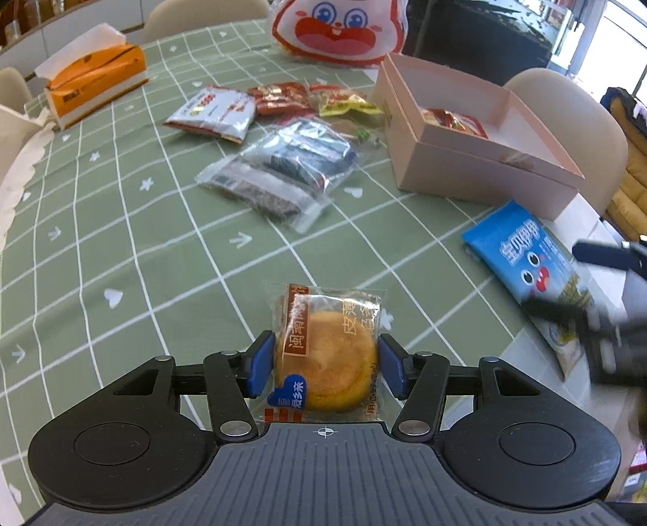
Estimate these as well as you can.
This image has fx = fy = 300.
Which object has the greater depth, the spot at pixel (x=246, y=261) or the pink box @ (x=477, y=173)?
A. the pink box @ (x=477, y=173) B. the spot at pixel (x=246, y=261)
A. the pink box @ (x=477, y=173)
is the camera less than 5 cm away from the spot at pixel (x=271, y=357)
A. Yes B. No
B. No
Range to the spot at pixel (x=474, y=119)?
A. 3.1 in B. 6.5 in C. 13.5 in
C. 13.5 in
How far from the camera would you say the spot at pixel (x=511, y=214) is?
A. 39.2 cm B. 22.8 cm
B. 22.8 cm
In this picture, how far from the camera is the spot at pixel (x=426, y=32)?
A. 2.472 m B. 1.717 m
B. 1.717 m
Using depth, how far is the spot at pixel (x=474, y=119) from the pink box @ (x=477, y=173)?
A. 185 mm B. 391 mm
A. 185 mm
